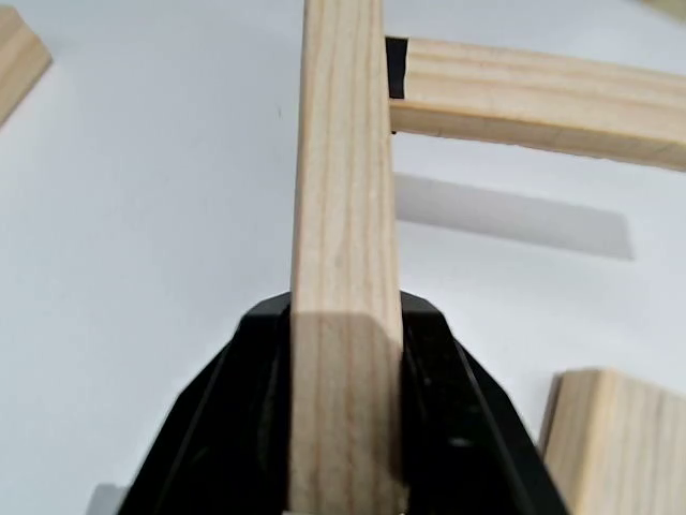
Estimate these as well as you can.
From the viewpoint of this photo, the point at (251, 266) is 5 in away.
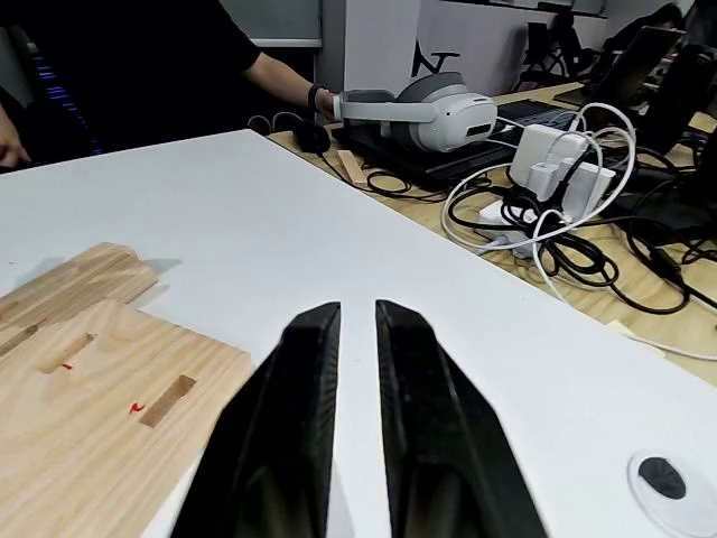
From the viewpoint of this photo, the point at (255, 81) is 31 in away.
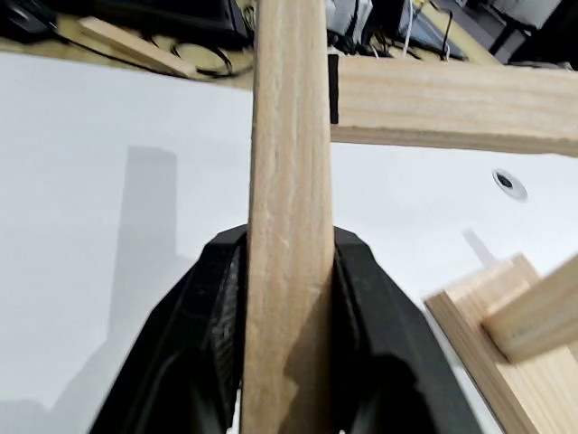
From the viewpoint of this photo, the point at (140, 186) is 9 in away.
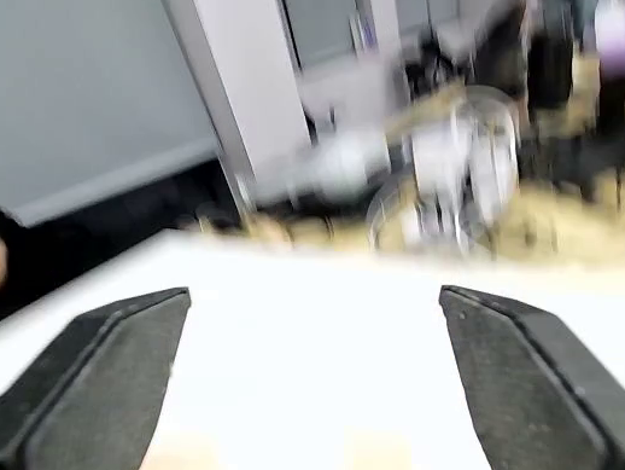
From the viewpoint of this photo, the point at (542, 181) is 20 in away.
